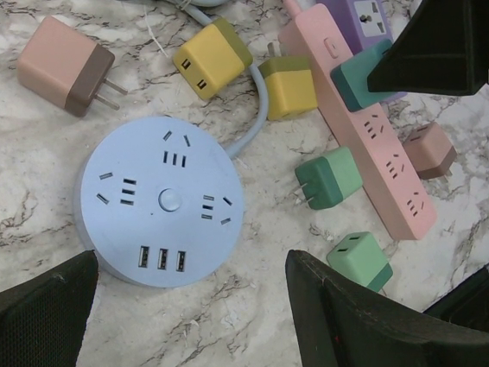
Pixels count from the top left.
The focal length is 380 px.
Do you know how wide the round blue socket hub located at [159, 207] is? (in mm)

approximately 108 millimetres

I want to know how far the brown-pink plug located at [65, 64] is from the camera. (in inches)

approximately 8.5 inches

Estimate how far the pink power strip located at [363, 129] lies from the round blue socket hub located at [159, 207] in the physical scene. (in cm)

approximately 20.1 centimetres

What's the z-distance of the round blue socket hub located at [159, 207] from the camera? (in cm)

approximately 23.0 centimetres

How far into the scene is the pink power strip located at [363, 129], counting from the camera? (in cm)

approximately 32.4 centimetres

